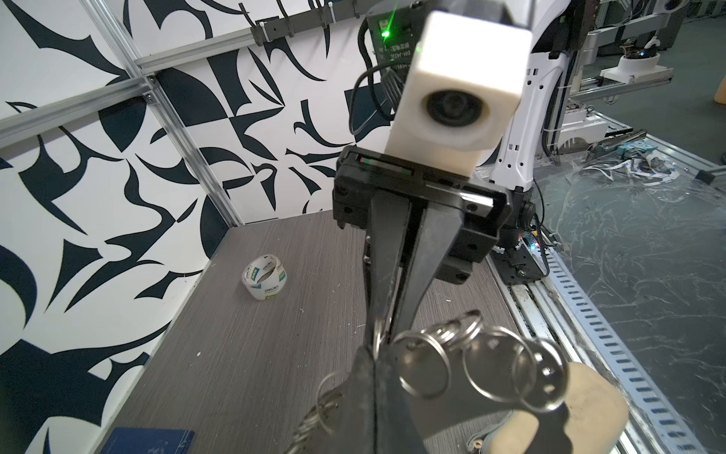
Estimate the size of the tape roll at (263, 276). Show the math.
Actual size ≈ 10.0 cm
Opposite edges: (253, 260), (277, 293)
Size in the image = √((277 - 253)² + (293 - 260)²) = 41 px
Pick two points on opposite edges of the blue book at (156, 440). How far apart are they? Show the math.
Actual size ≈ 13.6 cm
Opposite edges: (107, 440), (191, 440)
Size in the image = 191 - 107 = 84 px
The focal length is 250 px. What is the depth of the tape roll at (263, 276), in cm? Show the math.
Distance from the camera = focal length · actual size / size in the image = 250 · 10.0 / 41 = 61.0 cm
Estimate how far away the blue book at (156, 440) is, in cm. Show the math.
Distance from the camera = focal length · actual size / size in the image = 250 · 13.6 / 84 = 40.5 cm
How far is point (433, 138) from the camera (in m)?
0.10
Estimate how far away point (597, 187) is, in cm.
61.9
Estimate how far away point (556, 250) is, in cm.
51.4
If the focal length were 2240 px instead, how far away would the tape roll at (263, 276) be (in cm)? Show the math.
Distance from the camera = focal length · actual size / size in the image = 2240 · 10.0 / 41 = 546.3 cm
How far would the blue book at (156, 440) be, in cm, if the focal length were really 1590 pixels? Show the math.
Distance from the camera = focal length · actual size / size in the image = 1590 · 13.6 / 84 = 257.4 cm
